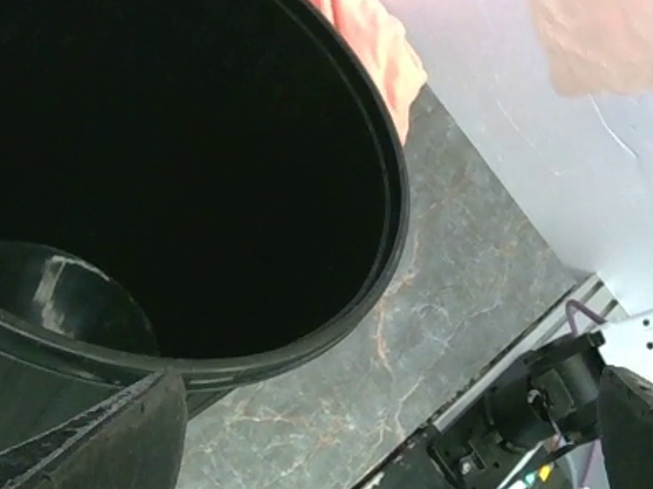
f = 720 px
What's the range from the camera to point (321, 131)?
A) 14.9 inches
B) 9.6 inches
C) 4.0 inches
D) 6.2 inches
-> A
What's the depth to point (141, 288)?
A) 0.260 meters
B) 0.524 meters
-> B
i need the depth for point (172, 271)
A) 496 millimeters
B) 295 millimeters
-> A
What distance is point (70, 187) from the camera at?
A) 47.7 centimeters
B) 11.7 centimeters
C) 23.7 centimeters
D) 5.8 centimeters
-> A
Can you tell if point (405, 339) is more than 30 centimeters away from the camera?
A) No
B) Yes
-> B
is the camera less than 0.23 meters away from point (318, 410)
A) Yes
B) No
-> B
